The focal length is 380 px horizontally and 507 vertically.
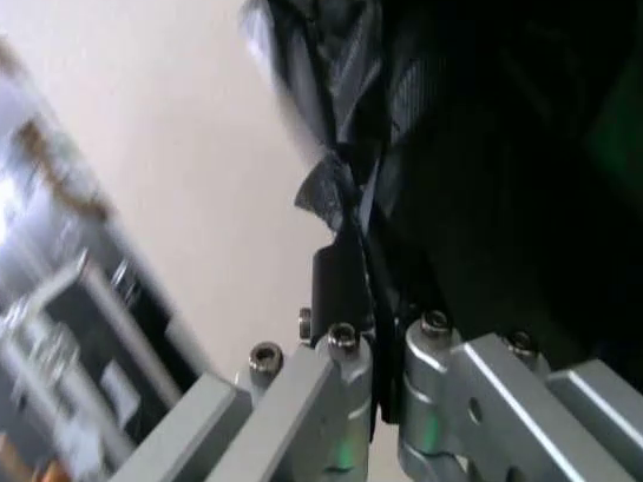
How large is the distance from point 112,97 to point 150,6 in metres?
0.139

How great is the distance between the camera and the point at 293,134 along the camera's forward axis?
38.4cm

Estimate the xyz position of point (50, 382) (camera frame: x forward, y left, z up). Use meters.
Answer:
(0.914, 0.652, -0.255)

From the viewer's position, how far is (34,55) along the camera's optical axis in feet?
1.819

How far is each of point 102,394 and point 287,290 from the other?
735 mm

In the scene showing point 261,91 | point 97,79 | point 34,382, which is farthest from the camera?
point 34,382

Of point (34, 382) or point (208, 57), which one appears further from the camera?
point (34, 382)

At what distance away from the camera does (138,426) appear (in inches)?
38.26

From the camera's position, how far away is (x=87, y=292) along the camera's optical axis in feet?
3.192

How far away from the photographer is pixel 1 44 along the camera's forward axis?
23.25 inches

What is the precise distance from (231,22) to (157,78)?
0.136 m

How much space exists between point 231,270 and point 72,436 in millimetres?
695

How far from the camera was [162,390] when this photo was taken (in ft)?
3.304

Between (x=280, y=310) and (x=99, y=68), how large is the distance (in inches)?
13.19

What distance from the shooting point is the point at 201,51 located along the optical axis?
39.8 cm

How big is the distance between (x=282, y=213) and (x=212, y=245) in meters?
0.137

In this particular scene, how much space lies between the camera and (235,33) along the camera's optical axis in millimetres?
368

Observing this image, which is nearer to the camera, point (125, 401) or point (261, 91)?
point (261, 91)

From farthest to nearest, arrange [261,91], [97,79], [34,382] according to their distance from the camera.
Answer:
[34,382]
[97,79]
[261,91]

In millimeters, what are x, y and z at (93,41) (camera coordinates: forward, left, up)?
(478, 290, 190)

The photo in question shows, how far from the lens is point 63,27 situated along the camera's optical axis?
0.498 meters

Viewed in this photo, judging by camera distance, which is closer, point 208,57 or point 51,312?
point 208,57

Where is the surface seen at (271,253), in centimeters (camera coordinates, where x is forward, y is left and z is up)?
(46.4, 6.1, -1.1)
